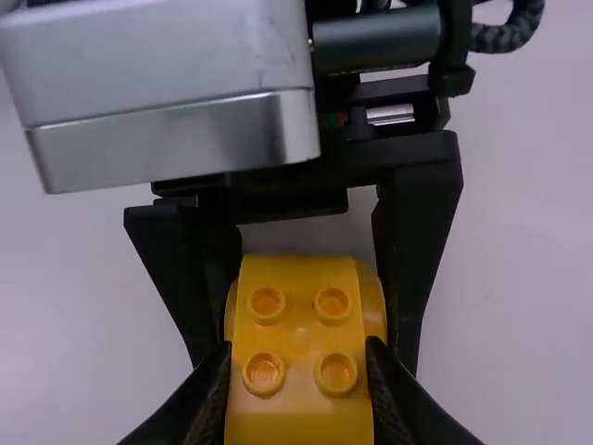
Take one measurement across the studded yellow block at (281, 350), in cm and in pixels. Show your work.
Actual span: about 3.1 cm
Edges: (233, 350), (363, 350)
Span in pixels = 363 - 233 = 130 px
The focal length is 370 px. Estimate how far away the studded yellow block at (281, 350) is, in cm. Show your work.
Depth = focal length * actual span / span in pixels = 370 * 3.1 / 130 = 8.8 cm
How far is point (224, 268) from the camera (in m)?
0.12
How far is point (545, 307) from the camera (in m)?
0.15
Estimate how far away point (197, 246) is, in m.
0.11
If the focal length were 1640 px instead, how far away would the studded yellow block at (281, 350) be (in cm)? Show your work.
Depth = focal length * actual span / span in pixels = 1640 * 3.1 / 130 = 39.1 cm
